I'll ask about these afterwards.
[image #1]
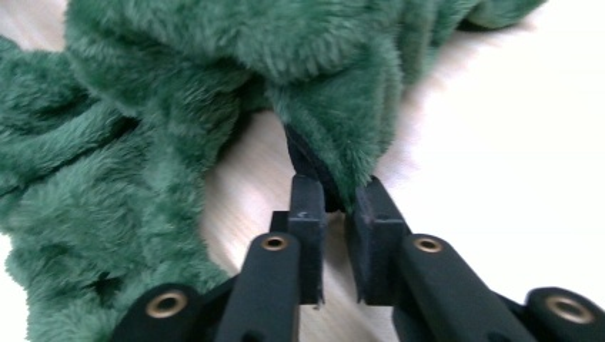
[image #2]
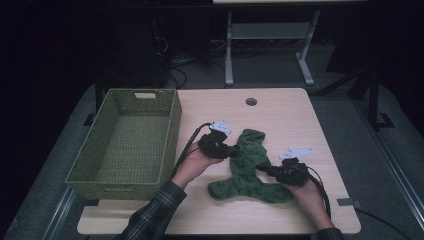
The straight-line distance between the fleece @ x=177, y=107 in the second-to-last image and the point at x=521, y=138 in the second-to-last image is thirteen centimetres.
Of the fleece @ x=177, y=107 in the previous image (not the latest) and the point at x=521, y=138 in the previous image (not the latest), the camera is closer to the fleece @ x=177, y=107 in the previous image (not the latest).
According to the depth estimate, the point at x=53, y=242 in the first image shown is ten centimetres from the camera.
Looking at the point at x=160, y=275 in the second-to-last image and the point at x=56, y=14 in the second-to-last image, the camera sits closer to the point at x=160, y=275 in the second-to-last image.
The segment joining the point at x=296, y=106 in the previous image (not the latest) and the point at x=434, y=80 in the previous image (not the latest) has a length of nine centimetres.
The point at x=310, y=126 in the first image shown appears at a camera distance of eight centimetres.
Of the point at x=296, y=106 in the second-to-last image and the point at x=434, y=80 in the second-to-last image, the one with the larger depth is the point at x=434, y=80 in the second-to-last image.
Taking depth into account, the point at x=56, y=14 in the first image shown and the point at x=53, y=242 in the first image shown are eighteen centimetres apart.
